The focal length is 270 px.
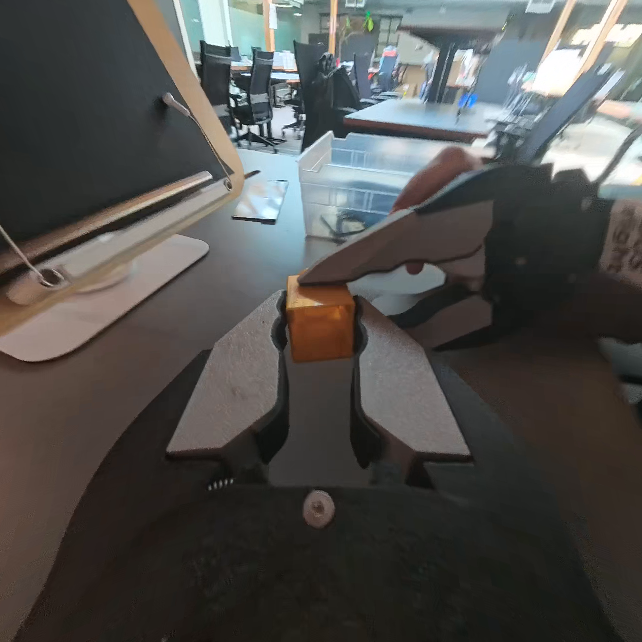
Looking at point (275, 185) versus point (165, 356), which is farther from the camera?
point (275, 185)

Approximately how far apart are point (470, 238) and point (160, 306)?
28.7 centimetres

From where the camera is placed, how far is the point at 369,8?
16.164 feet

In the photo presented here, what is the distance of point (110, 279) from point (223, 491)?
0.335m

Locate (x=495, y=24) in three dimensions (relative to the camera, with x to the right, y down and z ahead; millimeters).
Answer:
(2827, -4797, 4359)

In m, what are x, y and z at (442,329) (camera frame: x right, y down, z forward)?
(0.070, 0.005, 0.154)

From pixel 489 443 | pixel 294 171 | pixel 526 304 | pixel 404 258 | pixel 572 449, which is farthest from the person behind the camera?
pixel 294 171

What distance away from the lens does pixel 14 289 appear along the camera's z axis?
157mm

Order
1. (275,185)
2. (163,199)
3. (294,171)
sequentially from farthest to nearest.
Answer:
(294,171) > (275,185) > (163,199)

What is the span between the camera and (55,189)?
7.15 inches

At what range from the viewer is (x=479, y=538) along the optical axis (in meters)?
0.046

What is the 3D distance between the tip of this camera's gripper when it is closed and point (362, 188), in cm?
24.2

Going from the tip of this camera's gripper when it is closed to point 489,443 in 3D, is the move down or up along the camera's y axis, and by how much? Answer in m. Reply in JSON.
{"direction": "down", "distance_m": 0.044}

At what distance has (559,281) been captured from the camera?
15.3 cm

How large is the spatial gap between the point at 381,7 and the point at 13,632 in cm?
758.2

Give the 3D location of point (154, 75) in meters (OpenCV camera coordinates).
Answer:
(-0.159, -0.235, 0.258)

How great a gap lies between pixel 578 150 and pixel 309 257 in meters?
5.373

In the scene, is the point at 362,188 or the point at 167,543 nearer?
the point at 167,543

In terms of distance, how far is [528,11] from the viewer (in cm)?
431.0

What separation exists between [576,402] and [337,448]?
20.2 centimetres

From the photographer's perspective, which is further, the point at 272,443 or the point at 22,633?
the point at 272,443

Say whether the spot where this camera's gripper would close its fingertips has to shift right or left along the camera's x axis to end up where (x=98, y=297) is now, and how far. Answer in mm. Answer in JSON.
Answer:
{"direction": "left", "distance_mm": 234}

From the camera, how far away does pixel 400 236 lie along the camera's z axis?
128mm

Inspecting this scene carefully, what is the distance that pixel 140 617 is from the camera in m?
0.038

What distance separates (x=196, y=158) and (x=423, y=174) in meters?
0.243

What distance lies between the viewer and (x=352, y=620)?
0.038 m

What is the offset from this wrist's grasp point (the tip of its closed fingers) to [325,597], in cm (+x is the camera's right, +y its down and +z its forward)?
(0.1, 5.6, -11.2)
